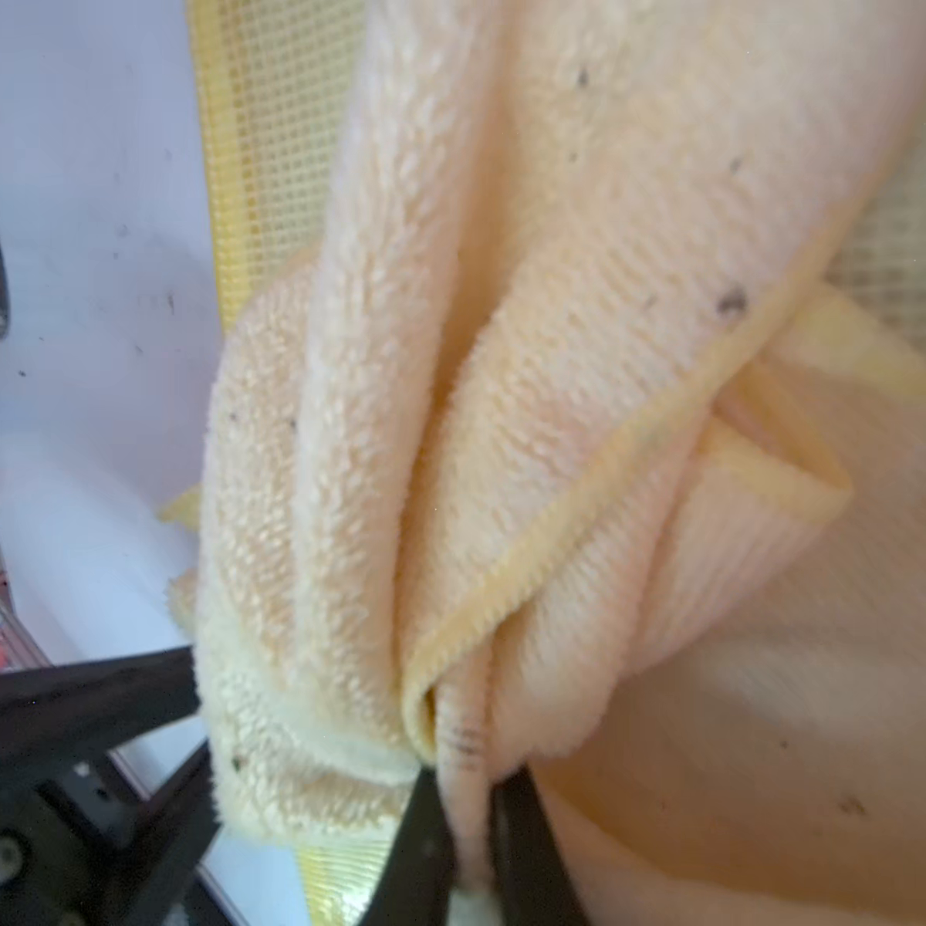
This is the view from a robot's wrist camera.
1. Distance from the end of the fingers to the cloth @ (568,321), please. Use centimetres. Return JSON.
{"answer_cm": 7.6}
